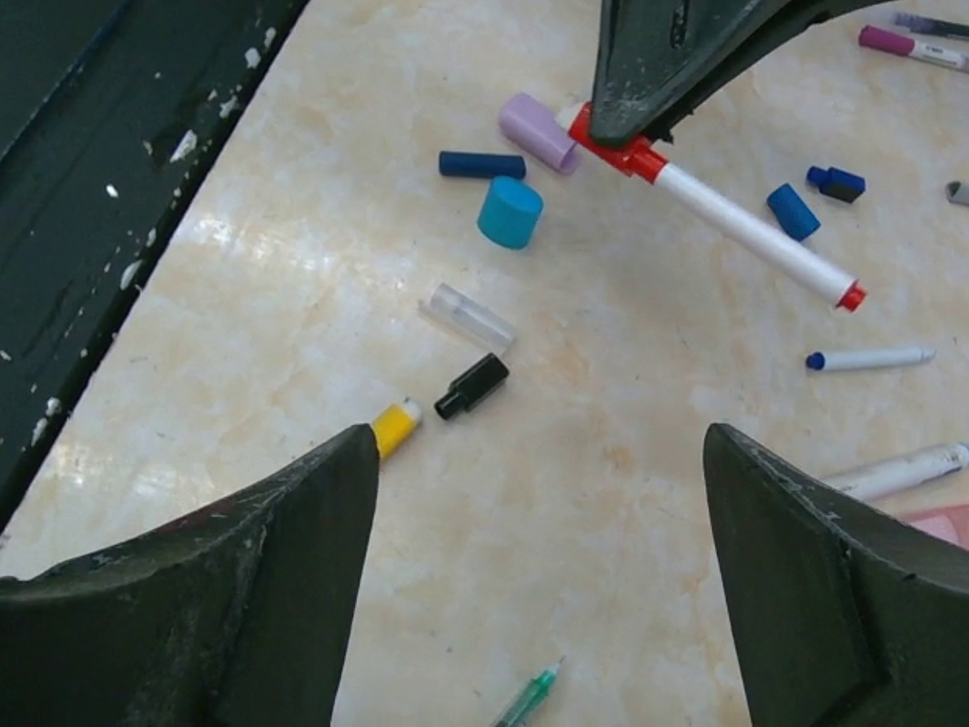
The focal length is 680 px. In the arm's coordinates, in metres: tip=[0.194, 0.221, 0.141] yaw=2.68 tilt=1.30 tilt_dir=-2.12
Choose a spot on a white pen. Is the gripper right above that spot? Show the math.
White pen: at (899, 474)
Going straight down, the gripper lands at: (439, 540)
Offset right in the image: about 0.214 m
Offset up in the image: about 0.039 m
Image right, in the arm's axes = (cos(yaw), sin(yaw)) = (cos(2.68), sin(2.68)) = (-0.895, 0.445)
Image up, in the arm's axes = (-sin(yaw), cos(yaw)) = (-0.445, -0.895)
Move = offset right * image right + offset up * image up = 0.214 * (-0.895, 0.445) + 0.039 * (-0.445, -0.895) = (-0.209, 0.060) m
New position = tip + move = (0.194, 0.221) + (-0.209, 0.060) = (-0.015, 0.281) m
Length of the move = sqrt((-0.209)^2 + 0.060^2) = 0.217 m
Lined up (within 0.02 m)? 0.217 >= 0.02, so no
